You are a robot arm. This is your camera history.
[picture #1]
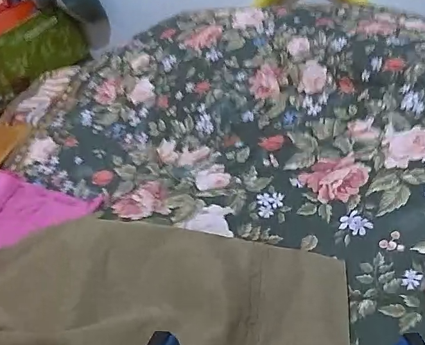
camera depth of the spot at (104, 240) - 27.8 cm
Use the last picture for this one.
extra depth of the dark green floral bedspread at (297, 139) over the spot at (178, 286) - 13.3 cm
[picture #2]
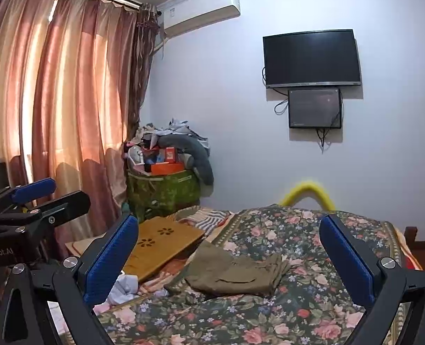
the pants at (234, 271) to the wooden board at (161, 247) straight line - 41.1 cm
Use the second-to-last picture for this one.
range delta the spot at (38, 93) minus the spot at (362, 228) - 70.7 cm
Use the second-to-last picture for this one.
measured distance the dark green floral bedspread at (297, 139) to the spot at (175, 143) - 19.1 cm
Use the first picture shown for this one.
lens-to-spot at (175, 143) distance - 52.6 cm
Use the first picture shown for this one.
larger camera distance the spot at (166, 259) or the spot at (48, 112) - the spot at (48, 112)
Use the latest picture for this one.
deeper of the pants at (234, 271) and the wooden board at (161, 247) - the wooden board
